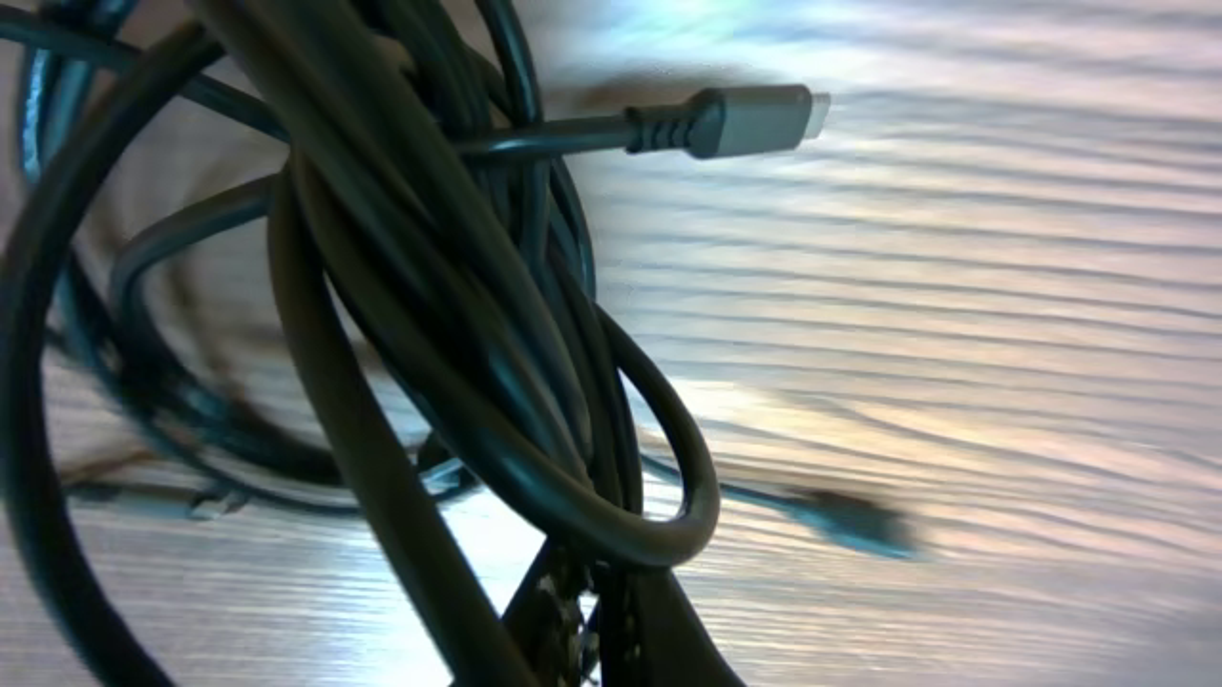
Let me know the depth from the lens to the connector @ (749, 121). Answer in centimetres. 13 centimetres
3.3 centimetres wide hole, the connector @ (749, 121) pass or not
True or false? True
